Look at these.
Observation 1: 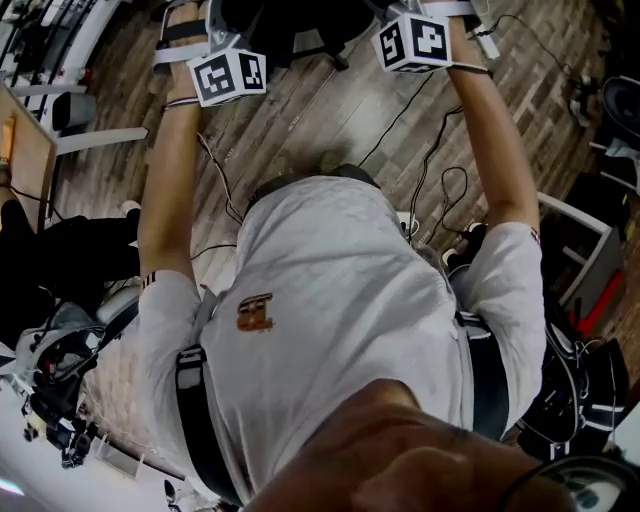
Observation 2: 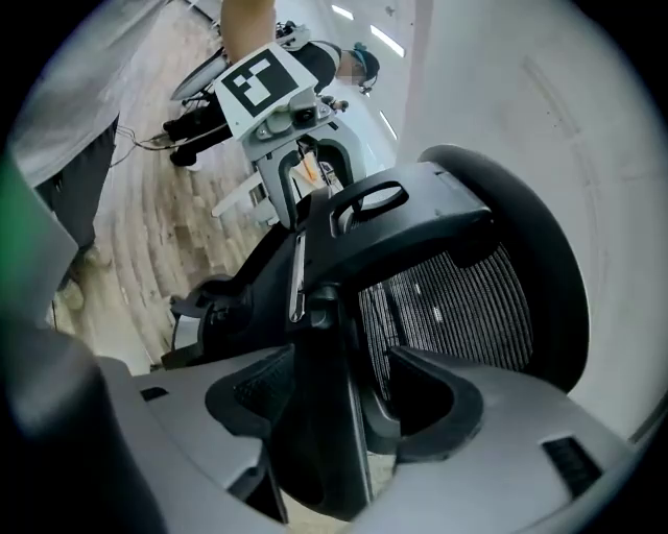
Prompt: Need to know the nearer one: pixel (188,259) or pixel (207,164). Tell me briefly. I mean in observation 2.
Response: pixel (188,259)

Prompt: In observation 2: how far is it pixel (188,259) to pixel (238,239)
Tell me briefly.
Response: I'd say 2.5 feet.

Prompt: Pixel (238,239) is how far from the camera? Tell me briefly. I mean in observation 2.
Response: Estimated at 6.3 feet.

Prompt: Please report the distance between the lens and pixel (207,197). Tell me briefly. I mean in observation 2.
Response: I'd say 5.1 feet.

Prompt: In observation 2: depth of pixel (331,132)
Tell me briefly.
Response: 0.6 feet, roughly.

